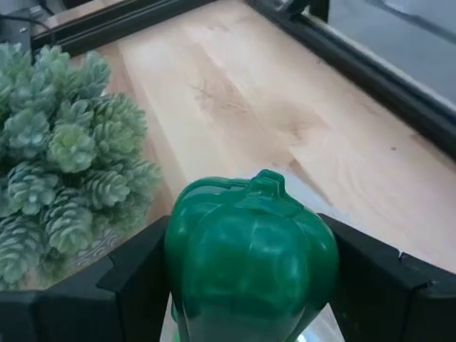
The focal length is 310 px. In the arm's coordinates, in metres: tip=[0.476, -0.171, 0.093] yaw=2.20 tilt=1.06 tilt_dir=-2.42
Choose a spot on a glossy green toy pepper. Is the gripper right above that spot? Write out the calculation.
Glossy green toy pepper: pixel (252, 247)
Where the gripper would land: (243, 225)
Error right in the picture ~ 0.003 m
Error up in the picture ~ -0.023 m
Picture right, in the arm's axes = (cos(yaw), sin(yaw)) = (cos(2.20), sin(2.20)) = (-0.589, 0.808)
Picture up, in the arm's axes = (-sin(yaw), cos(yaw)) = (-0.808, -0.589)
Move = error right * picture right + error up * picture up = 0.003 * (-0.589, 0.808) + (-0.023) * (-0.808, -0.589) = (0.017, 0.016) m
Goal = tip + move = (0.476, -0.171) + (0.017, 0.016) = (0.493, -0.155) m
Length of the move = sqrt(0.017**2 + 0.016**2) = 0.023 m
Lined up (within 0.02 m)? 0.023 >= 0.02, so no
